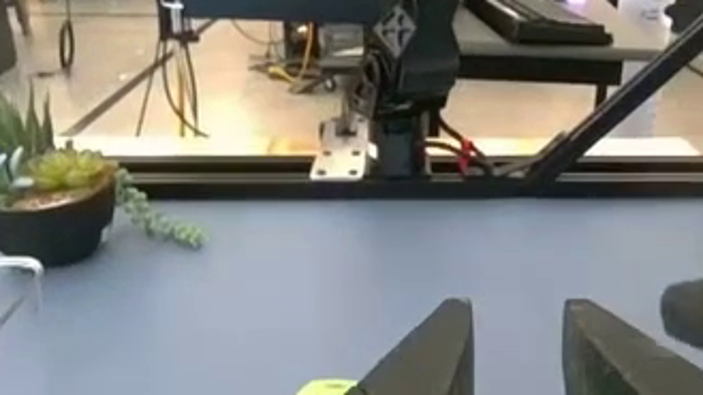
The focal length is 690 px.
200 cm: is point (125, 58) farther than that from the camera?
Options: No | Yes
Yes
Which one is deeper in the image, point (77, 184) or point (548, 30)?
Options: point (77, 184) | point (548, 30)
point (548, 30)
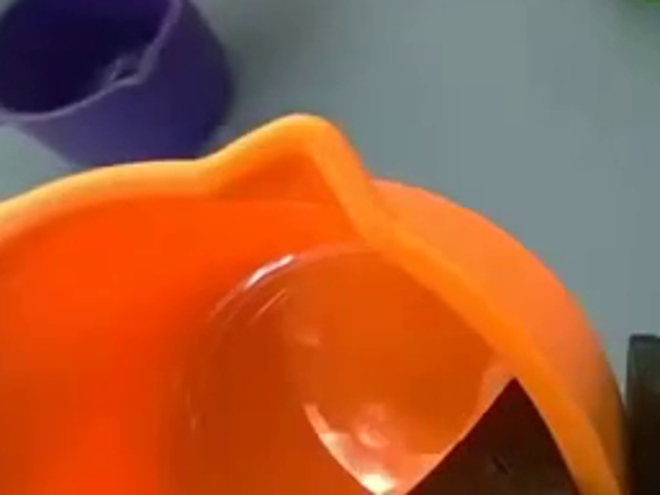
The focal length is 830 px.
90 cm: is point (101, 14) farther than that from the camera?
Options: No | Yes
No
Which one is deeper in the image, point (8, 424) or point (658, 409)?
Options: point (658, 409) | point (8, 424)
point (8, 424)
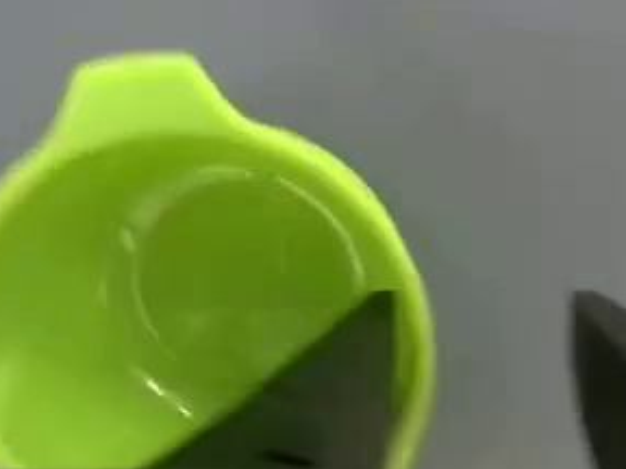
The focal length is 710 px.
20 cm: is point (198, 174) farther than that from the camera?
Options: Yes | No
No
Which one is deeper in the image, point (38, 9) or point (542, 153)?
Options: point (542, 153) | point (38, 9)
point (38, 9)
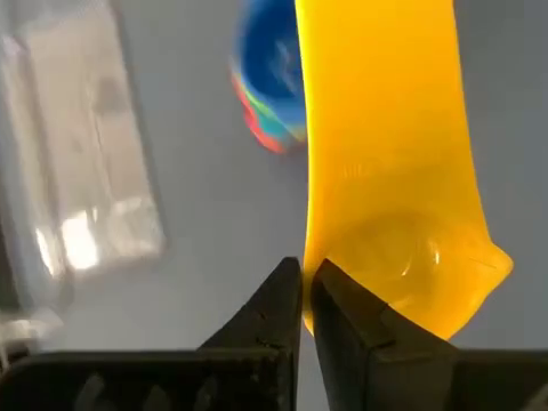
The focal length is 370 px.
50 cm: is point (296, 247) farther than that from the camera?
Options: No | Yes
No
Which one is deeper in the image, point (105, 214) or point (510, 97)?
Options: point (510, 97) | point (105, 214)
point (105, 214)
